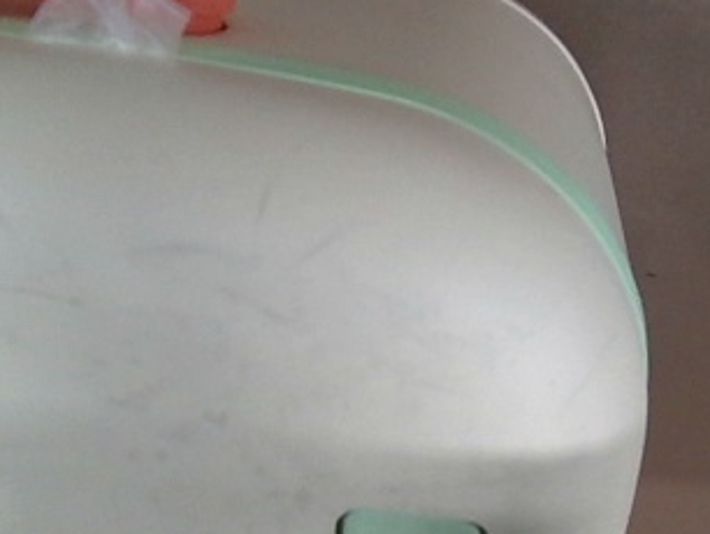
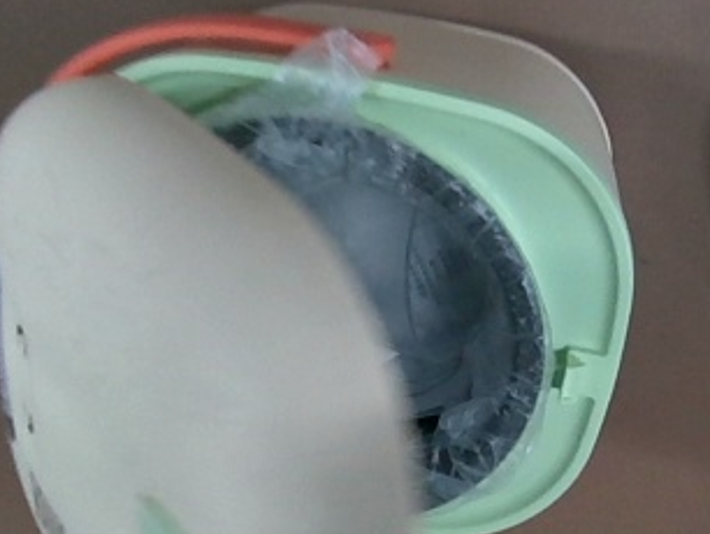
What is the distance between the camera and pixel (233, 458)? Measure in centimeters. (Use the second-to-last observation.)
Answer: 14.7 cm.
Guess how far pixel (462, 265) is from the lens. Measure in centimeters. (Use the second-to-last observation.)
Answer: 13.3 cm.
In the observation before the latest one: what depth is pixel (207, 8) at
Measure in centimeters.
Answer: 15.8 cm.
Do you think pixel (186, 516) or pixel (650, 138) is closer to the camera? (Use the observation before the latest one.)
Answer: Pixel (186, 516).
